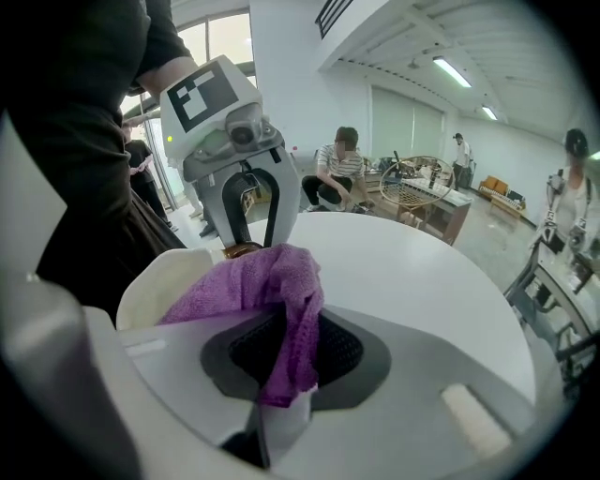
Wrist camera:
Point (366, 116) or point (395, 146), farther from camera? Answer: Between point (366, 116) and point (395, 146), the one lying at greater depth is point (395, 146).
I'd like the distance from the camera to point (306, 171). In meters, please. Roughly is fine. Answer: Point (306, 171) sits 2.9 m from the camera.
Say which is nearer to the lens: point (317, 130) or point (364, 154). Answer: Point (317, 130) and point (364, 154) differ in depth, and the closer of them is point (317, 130).
